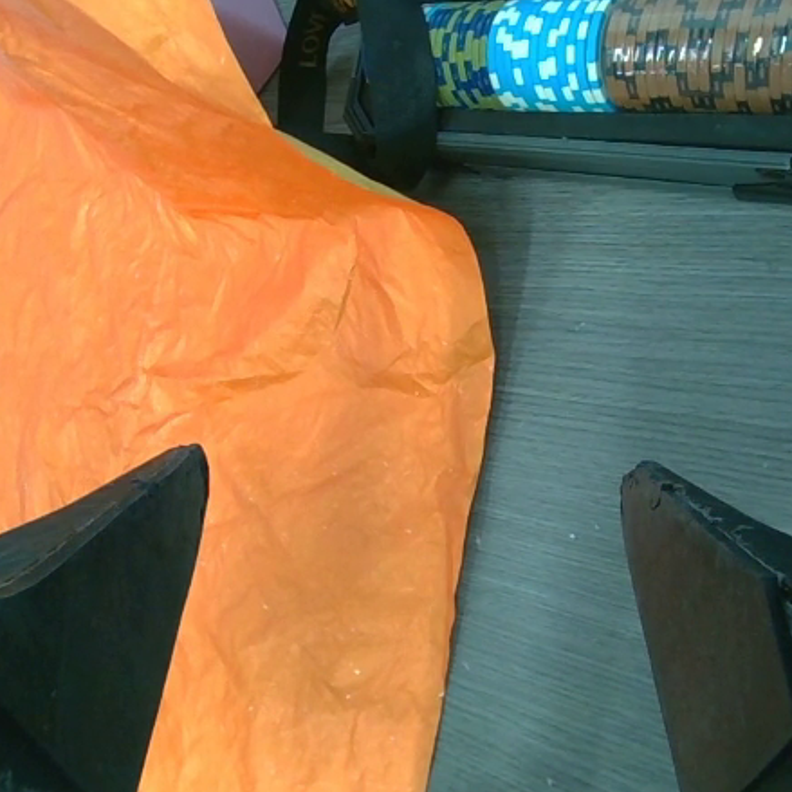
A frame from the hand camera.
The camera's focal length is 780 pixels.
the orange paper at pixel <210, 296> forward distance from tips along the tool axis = 24.1 cm
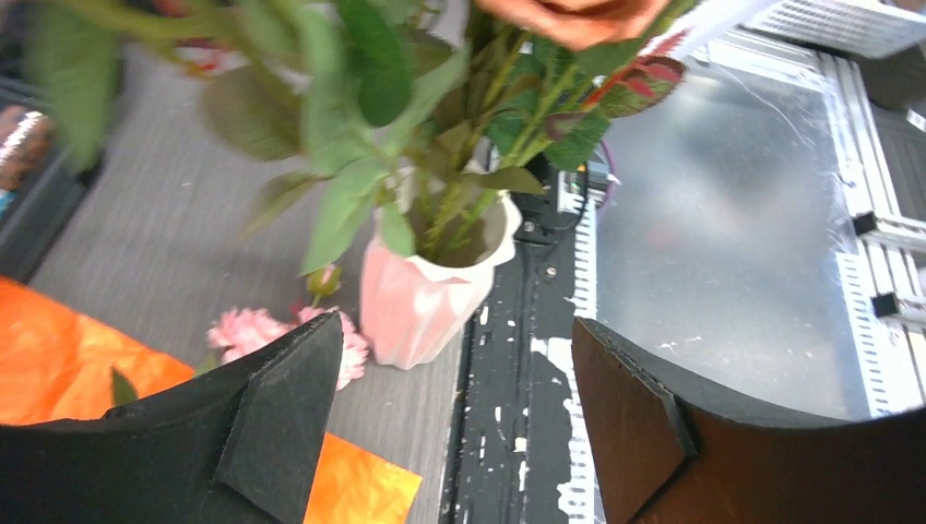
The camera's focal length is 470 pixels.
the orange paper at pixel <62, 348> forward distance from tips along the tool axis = 9.9 cm
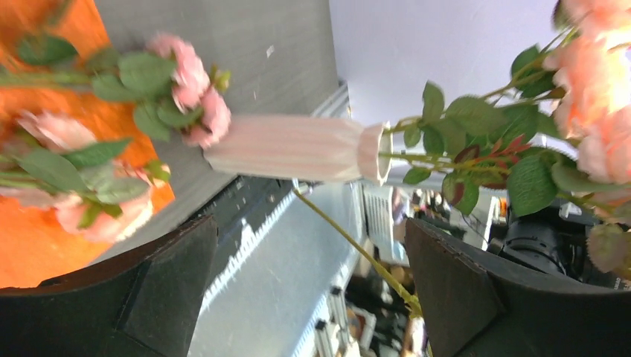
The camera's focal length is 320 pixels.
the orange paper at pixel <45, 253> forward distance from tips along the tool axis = 4.9 cm
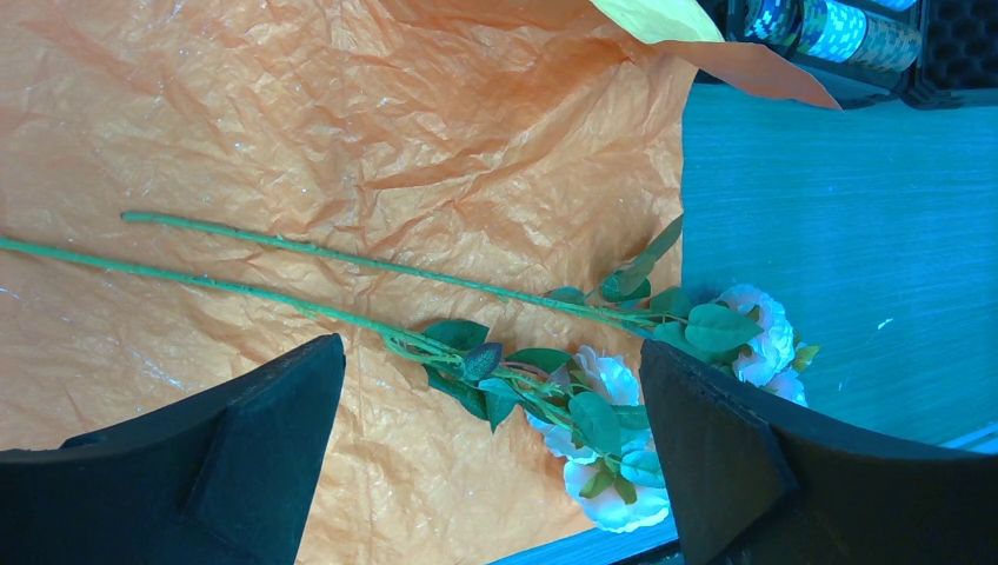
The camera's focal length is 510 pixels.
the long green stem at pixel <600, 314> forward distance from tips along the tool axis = 13.4 cm
